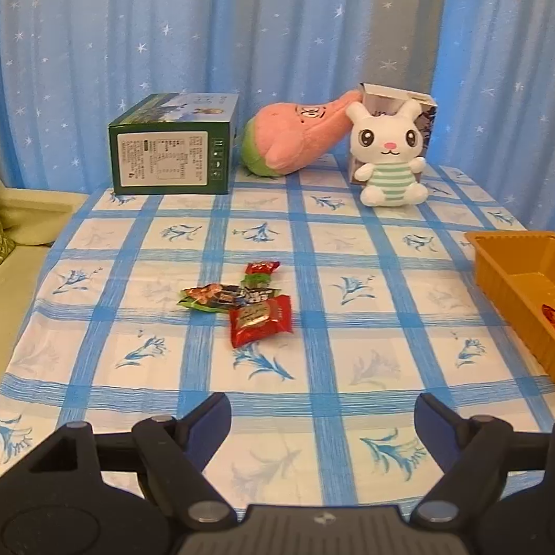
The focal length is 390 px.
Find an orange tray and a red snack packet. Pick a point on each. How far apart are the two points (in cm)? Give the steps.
Orange tray: at (522, 270), depth ≈ 56.5 cm
Red snack packet: at (262, 319), depth ≈ 38.0 cm
Offset in the image plane ≈ 38.1 cm
Depth offset = 56.5 - 38.0 = 18.5 cm
Total distance = √(offset in the image plane² + depth offset²) = √(38.1² + 18.5²) = 42.4 cm
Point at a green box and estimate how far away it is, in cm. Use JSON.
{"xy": [172, 142], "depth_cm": 55.0}
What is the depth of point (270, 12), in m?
0.698
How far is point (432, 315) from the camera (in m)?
0.468
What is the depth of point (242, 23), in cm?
73.4
